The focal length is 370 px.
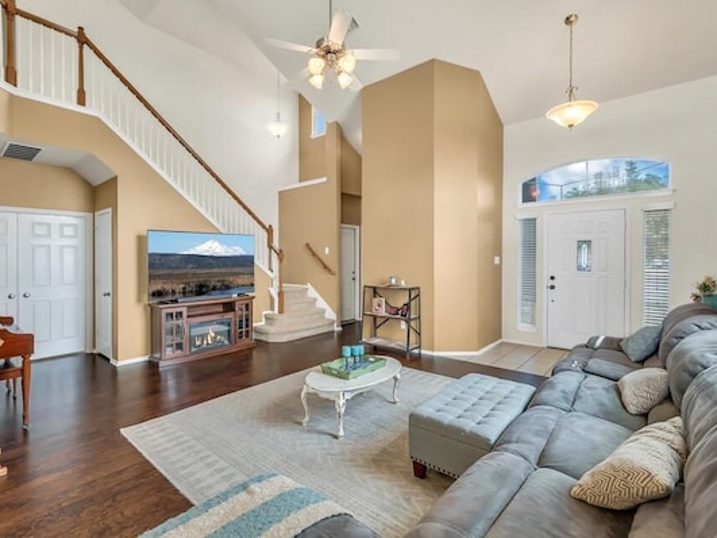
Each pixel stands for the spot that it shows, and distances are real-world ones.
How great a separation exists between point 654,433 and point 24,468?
3.51 metres

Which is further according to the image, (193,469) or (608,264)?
(608,264)

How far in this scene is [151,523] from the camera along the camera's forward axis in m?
1.86

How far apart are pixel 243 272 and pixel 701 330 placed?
16.8 ft

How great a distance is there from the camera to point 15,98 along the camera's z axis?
11.8 feet

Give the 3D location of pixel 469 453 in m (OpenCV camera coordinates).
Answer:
(0.60, 1.01, 2.08)

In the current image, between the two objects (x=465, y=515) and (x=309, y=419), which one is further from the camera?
(x=309, y=419)

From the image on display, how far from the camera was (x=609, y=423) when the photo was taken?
6.91 feet

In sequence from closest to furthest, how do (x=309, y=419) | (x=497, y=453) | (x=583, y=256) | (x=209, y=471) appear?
1. (x=497, y=453)
2. (x=209, y=471)
3. (x=309, y=419)
4. (x=583, y=256)

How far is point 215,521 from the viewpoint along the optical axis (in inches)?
52.3

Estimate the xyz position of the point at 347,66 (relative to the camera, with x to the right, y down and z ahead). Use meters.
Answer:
(-0.11, -1.82, 3.35)

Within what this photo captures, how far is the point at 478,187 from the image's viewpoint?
523 centimetres

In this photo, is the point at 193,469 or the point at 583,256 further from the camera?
the point at 583,256

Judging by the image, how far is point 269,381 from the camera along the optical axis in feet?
13.3

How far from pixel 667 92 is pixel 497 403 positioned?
4.83 metres

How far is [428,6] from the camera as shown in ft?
14.5

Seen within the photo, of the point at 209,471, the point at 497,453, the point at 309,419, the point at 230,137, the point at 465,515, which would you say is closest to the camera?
the point at 465,515

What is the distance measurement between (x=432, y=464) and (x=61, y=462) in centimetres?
244

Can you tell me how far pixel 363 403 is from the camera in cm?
342

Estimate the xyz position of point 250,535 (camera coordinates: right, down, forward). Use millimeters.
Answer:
(-367, 897, 1225)

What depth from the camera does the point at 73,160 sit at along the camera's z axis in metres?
4.49

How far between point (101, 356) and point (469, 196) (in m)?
5.49

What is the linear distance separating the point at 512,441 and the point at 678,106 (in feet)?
16.9
